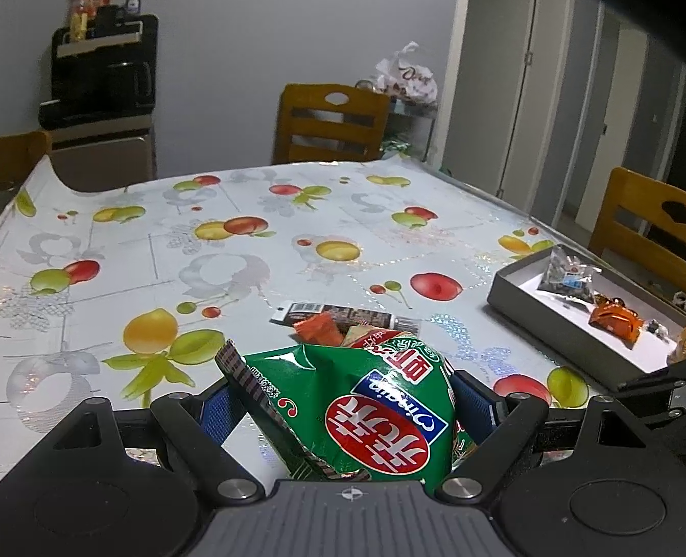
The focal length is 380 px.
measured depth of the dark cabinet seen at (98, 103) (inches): 40.0
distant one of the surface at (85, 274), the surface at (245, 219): surface at (245, 219)
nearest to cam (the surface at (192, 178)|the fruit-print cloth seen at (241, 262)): fruit-print cloth seen at (241, 262)
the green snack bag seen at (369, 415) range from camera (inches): 4.6
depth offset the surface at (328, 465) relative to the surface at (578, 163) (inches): -102.5
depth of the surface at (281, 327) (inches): 13.3
